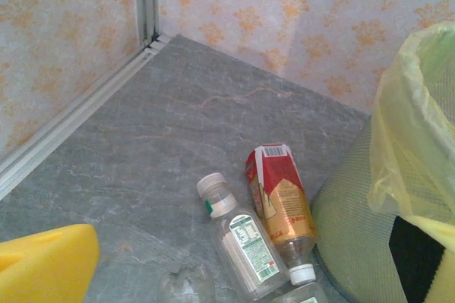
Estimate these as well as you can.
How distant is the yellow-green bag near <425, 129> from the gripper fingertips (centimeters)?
approx. 17.1 cm

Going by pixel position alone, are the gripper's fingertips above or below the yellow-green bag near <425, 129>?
below

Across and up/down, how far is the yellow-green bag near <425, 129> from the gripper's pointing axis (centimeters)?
12.6 cm to the right, then 2.2 cm down

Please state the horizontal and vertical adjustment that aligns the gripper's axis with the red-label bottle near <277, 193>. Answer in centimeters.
4.5 cm to the right, then 18.4 cm down

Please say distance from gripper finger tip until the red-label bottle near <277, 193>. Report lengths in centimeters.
approx. 30.9 cm

